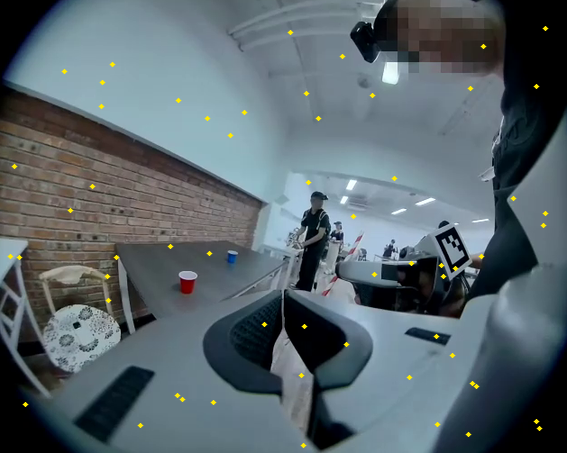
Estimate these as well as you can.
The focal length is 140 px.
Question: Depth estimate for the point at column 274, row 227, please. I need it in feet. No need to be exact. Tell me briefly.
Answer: Depth: 9 feet.

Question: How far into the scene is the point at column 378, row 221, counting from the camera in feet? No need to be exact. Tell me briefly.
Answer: Estimated at 18 feet.

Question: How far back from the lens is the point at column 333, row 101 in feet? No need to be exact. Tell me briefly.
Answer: I'd estimate 6 feet.

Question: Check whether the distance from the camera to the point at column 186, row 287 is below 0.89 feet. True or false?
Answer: false

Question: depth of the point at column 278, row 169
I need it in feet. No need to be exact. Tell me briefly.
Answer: Around 8 feet.

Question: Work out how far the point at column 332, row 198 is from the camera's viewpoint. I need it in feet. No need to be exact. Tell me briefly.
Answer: It's about 20 feet away.

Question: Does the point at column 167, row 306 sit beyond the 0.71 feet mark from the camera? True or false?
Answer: true

